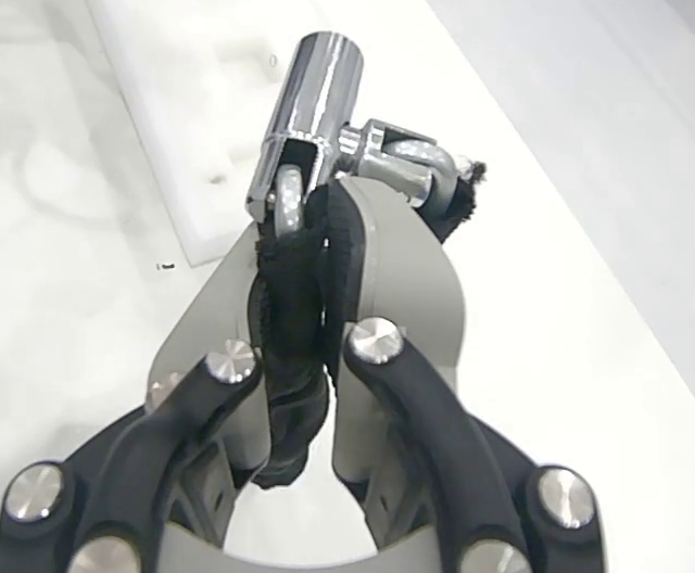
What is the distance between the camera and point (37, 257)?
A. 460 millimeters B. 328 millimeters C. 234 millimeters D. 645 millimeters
B
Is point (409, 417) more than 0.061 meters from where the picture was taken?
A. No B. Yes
B
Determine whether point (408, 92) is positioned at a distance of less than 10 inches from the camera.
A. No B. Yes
A
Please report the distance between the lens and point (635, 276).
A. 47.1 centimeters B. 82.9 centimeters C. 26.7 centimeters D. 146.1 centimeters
D
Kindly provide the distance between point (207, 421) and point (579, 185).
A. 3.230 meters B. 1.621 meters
B
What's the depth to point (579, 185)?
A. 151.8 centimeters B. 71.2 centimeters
A
